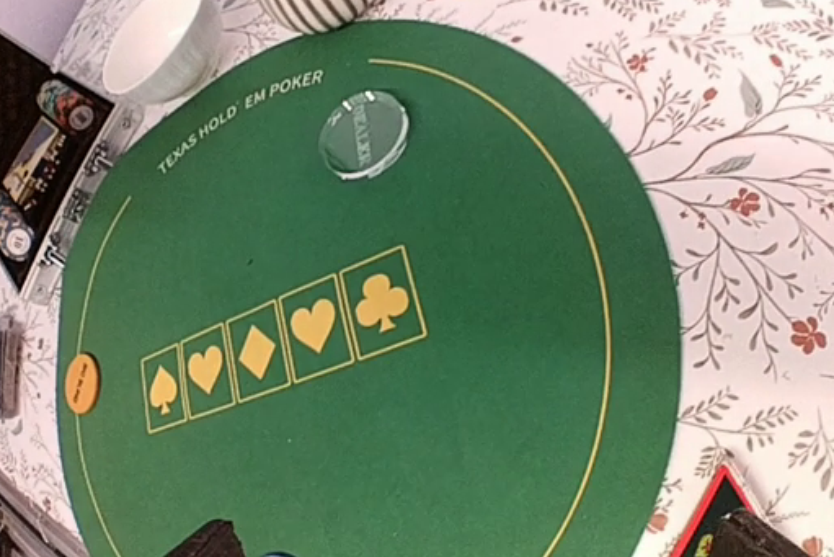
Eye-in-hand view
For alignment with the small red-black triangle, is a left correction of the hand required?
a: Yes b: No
b
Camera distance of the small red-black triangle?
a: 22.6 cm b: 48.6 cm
a
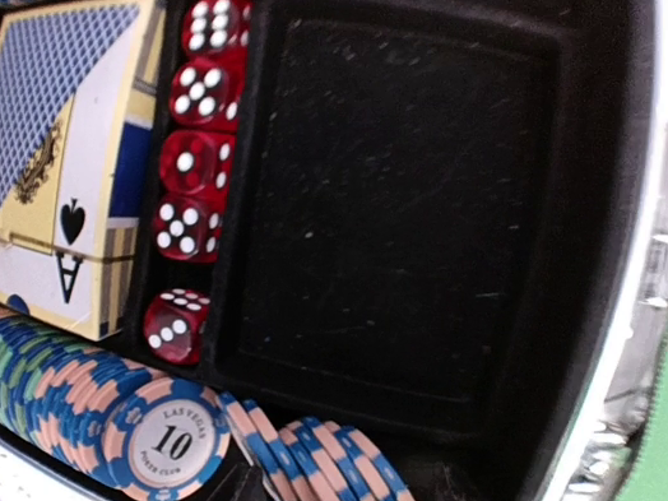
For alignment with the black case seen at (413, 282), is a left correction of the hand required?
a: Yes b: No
b
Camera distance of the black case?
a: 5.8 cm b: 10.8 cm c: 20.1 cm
b
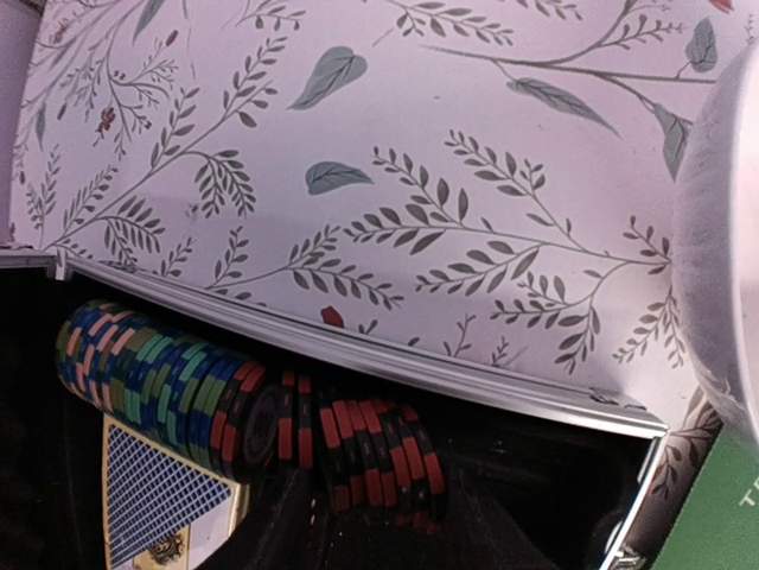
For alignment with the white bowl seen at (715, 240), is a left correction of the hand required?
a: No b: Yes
a
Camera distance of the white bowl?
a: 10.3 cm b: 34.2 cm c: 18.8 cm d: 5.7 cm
d
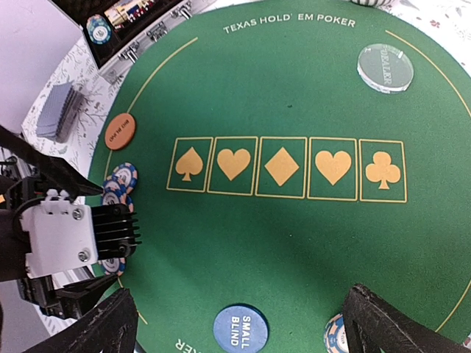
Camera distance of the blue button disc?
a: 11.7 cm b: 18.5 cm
b
